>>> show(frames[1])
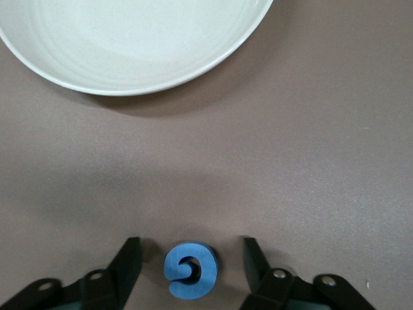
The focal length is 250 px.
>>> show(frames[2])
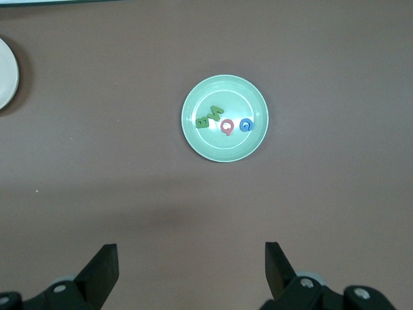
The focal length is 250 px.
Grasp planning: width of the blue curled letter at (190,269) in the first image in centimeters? 3.2
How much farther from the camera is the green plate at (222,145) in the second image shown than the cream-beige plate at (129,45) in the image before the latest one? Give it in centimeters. 40.9
